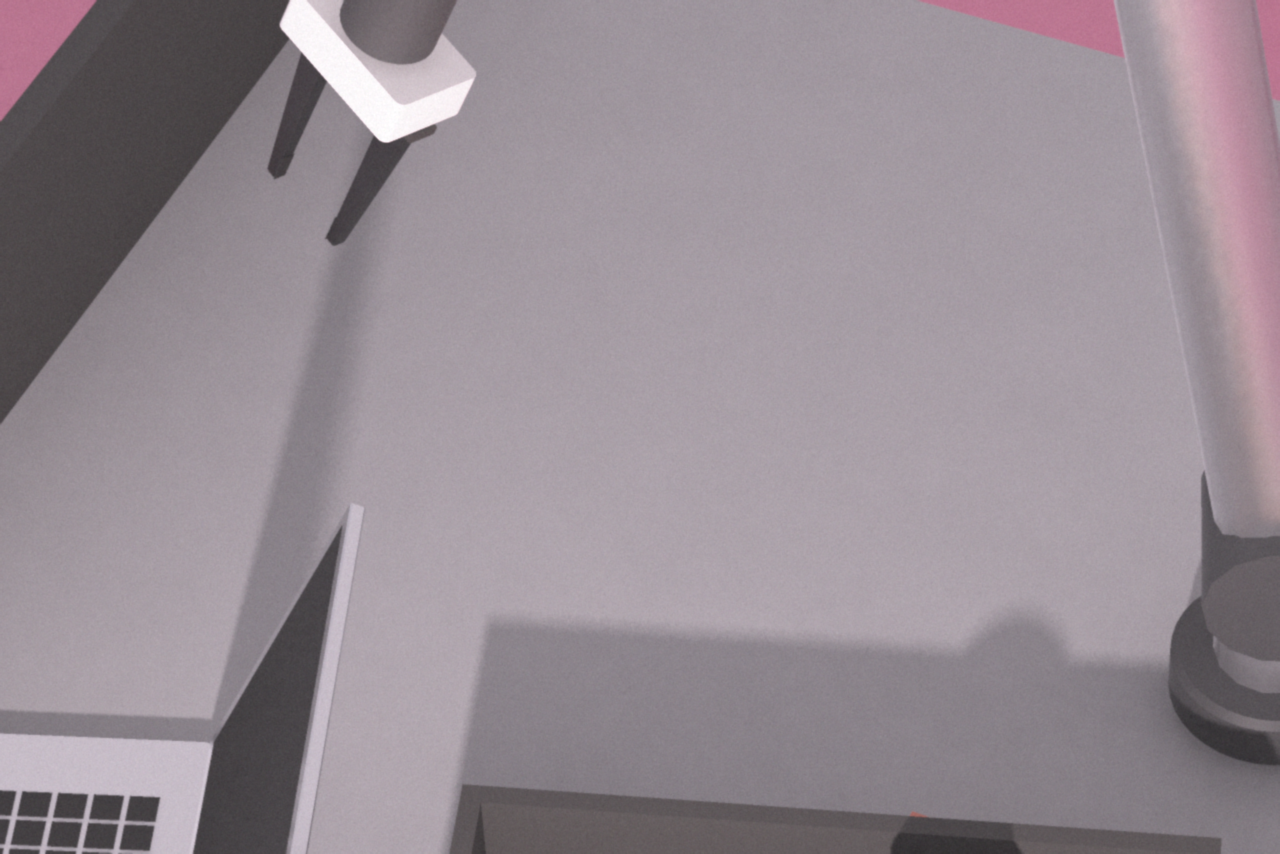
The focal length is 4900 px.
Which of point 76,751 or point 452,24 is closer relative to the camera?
point 76,751

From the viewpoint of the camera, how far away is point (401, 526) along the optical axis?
8.838 ft

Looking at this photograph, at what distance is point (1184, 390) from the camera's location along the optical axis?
2740mm

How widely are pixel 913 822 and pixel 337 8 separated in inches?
19.81

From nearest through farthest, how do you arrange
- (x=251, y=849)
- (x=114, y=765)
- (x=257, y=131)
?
(x=251, y=849), (x=114, y=765), (x=257, y=131)

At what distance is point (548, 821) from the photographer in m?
2.46

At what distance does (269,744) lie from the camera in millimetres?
2419

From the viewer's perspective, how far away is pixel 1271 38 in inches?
170.20

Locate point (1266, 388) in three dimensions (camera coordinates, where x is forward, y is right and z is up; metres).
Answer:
(2.378, 0.304, 0.019)

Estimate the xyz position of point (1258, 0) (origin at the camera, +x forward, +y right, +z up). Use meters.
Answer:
(4.358, 0.550, 0.379)

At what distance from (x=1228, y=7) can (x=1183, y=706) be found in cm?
48.5

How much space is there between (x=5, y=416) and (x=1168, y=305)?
0.66 metres

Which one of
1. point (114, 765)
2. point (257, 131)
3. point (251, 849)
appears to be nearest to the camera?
point (251, 849)

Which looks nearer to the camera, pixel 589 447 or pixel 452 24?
pixel 589 447

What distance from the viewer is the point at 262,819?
237.1cm

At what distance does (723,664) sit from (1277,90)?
5.865 ft

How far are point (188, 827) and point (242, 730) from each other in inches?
2.86

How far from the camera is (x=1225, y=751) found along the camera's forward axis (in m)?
2.55

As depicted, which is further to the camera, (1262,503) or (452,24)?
(452,24)

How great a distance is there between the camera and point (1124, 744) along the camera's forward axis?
2.57m

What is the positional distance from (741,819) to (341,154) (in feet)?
2.04

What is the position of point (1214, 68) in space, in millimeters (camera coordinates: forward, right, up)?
(2230, 261, 163)

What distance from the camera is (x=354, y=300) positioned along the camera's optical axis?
2.82m
